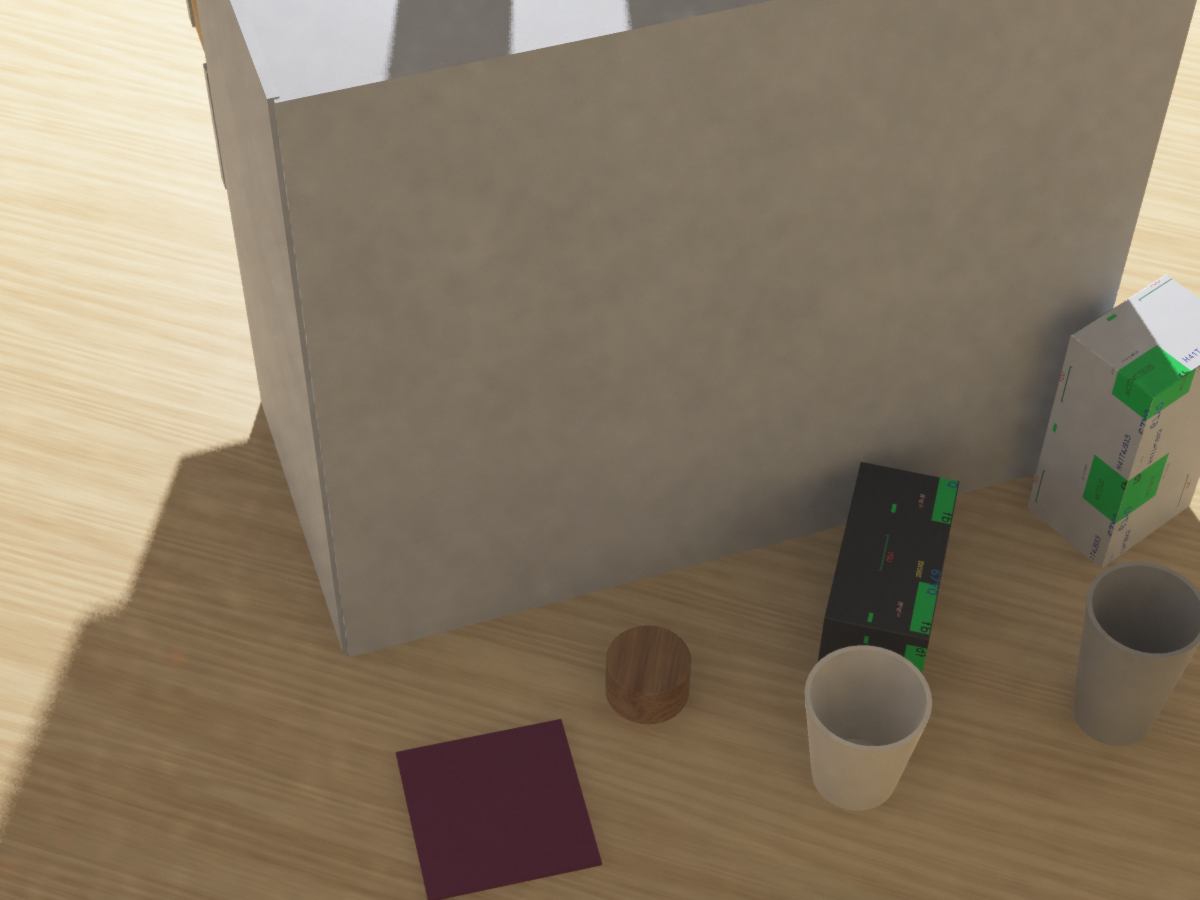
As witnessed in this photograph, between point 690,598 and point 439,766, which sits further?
point 690,598

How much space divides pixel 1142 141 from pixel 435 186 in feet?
1.385

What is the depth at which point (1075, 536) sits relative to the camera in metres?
1.367

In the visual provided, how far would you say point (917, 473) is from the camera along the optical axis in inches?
52.09

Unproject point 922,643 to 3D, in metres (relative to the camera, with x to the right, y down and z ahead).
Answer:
(0.189, 0.114, 1.243)

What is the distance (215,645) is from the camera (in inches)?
51.77

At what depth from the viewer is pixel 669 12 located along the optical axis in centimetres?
102.9

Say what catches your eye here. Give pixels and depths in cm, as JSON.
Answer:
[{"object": "cylinder", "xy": [648, 674], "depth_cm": 126.4}, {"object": "box", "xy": [1124, 424], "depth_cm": 127.3}]

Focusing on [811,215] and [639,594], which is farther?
[639,594]

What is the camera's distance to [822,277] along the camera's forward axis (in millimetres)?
1198

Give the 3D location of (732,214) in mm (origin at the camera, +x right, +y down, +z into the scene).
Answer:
(71, -126, 1137)

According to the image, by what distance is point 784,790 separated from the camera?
1.250 meters

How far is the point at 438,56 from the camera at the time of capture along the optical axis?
1005 millimetres

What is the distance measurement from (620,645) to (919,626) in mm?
179

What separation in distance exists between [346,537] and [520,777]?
0.176 meters

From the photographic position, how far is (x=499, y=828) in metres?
1.227

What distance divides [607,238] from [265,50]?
0.697 ft

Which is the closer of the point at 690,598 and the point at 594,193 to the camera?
the point at 594,193
